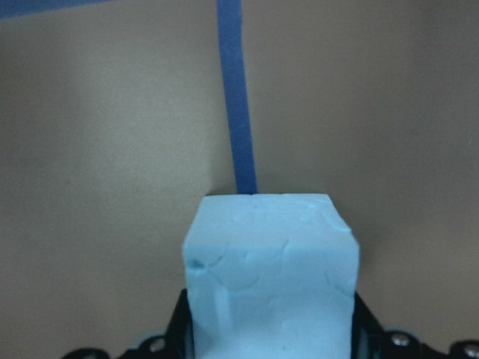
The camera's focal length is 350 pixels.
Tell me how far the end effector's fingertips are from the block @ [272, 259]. I estimate 5.3 centimetres.
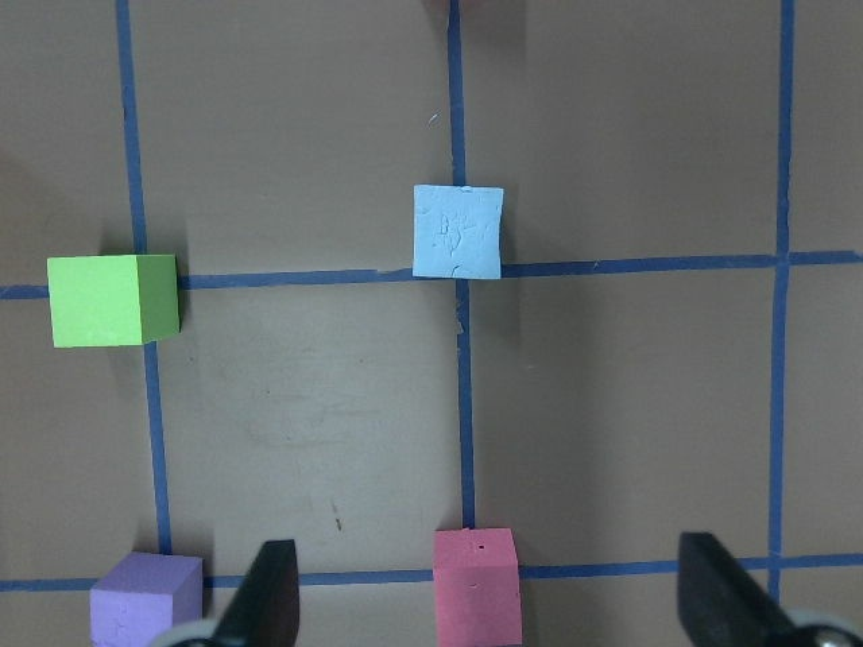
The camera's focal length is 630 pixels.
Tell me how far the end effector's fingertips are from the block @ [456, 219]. I estimate 27.8 centimetres.
